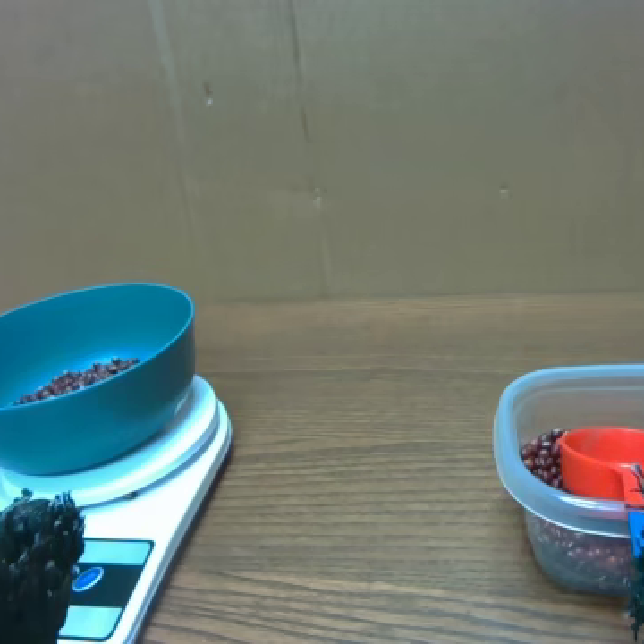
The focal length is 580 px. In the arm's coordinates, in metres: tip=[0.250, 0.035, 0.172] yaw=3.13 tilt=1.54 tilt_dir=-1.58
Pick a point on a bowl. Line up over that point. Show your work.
Bowl: at (58, 435)
Where the gripper would land: below the image
Offset right in the image ≈ -0.181 m
Offset up in the image ≈ 0.186 m
Image right, in the arm's axes = (cos(yaw), sin(yaw)) = (cos(3.13), sin(3.13)) = (-1.000, 0.012)
Image up, in the arm's axes = (-sin(yaw), cos(yaw)) = (-0.012, -1.000)
Move = offset right * image right + offset up * image up = -0.181 * (-1.000, 0.012) + 0.186 * (-0.012, -1.000) = (0.179, -0.188) m
New position = tip + move = (0.250, 0.035) + (0.179, -0.188) = (0.429, -0.153) m
Length of the move = sqrt(0.179^2 + (-0.188)^2) = 0.260 m
Lined up before moving (within 0.02 m)? 0.260 >= 0.02, so no
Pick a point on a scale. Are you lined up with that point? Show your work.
Scale: at (138, 494)
Where the gripper would land: below the image
Offset right in the image ≈ -0.153 m
Offset up in the image ≈ 0.195 m
Image right, in the arm's axes = (cos(yaw), sin(yaw)) = (cos(3.13), sin(3.13)) = (-1.000, 0.012)
Image up, in the arm's axes = (-sin(yaw), cos(yaw)) = (-0.012, -1.000)
Move = offset right * image right + offset up * image up = -0.153 * (-1.000, 0.012) + 0.195 * (-0.012, -1.000) = (0.151, -0.197) m
New position = tip + move = (0.250, 0.035) + (0.151, -0.197) = (0.401, -0.162) m
Length of the move = sqrt(0.151^2 + (-0.197)^2) = 0.248 m
Lined up (within 0.02 m)? 0.248 >= 0.02, so no
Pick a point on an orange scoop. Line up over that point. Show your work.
Orange scoop: at (607, 480)
Where the gripper would land: below the image
Offset right in the image ≈ 0.100 m
Offset up in the image ≈ 0.136 m
Image right, in the arm's axes = (cos(yaw), sin(yaw)) = (cos(3.13), sin(3.13)) = (-1.000, 0.012)
Image up, in the arm's axes = (-sin(yaw), cos(yaw)) = (-0.012, -1.000)
Move = offset right * image right + offset up * image up = 0.100 * (-1.000, 0.012) + 0.136 * (-0.012, -1.000) = (-0.102, -0.135) m
New position = tip + move = (0.250, 0.035) + (-0.102, -0.135) = (0.148, -0.100) m
Length of the move = sqrt((-0.102)^2 + (-0.135)^2) = 0.169 m
Lined up before moving (within 0.02 m)? 0.169 >= 0.02, so no
